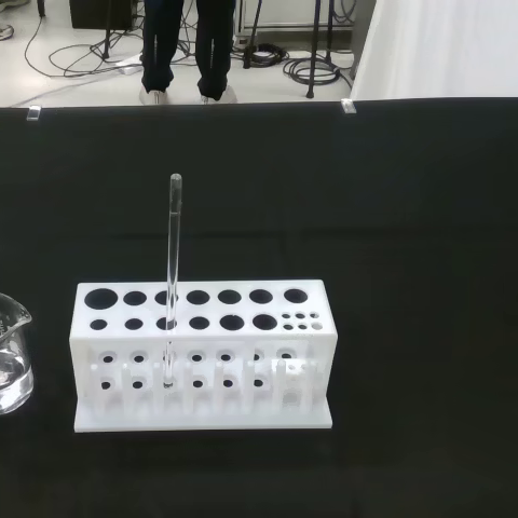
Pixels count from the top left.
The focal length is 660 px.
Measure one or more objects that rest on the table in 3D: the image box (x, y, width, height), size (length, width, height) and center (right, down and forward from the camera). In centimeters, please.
1. white test tube rack: [70, 281, 268, 151]; [22.5, 9.6, 9.0]; [-5.2, 8.9, 59.7] cm

